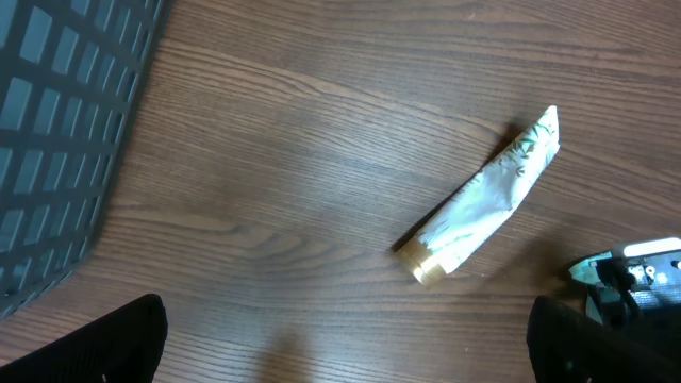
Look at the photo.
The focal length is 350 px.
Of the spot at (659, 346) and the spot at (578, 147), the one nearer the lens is the spot at (659, 346).
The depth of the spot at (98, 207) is thirty-two centimetres.
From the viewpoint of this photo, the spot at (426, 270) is thirty-two centimetres away.
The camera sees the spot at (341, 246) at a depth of thirty-six centimetres.
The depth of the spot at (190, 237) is thirty-four centimetres.
